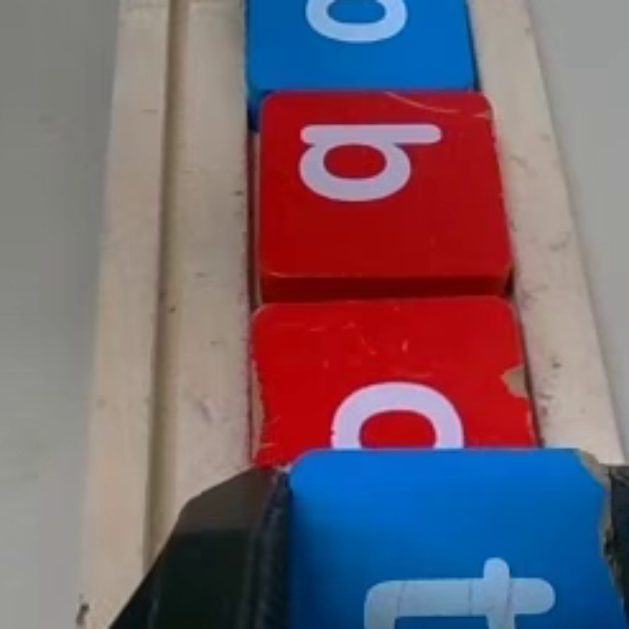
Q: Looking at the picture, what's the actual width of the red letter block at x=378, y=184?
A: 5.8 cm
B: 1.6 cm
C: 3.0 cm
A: C
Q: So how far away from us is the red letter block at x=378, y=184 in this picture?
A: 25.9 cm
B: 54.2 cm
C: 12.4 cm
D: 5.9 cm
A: C
